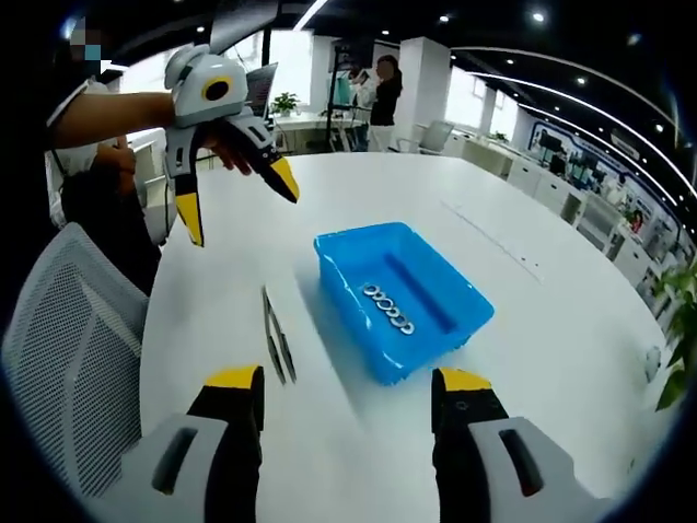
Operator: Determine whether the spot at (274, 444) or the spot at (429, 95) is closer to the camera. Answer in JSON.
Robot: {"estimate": "spot at (274, 444)"}
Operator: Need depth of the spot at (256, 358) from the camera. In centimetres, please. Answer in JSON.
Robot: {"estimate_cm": 18.8}
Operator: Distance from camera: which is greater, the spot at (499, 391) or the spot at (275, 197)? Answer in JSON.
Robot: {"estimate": "spot at (275, 197)"}
